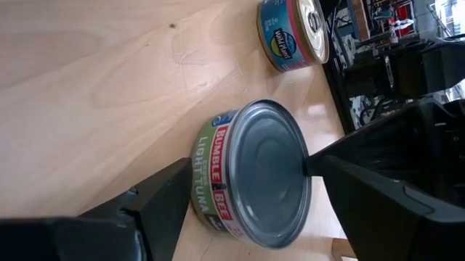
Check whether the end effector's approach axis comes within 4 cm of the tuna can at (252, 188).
Yep
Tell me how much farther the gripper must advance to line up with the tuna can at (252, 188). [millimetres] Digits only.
13
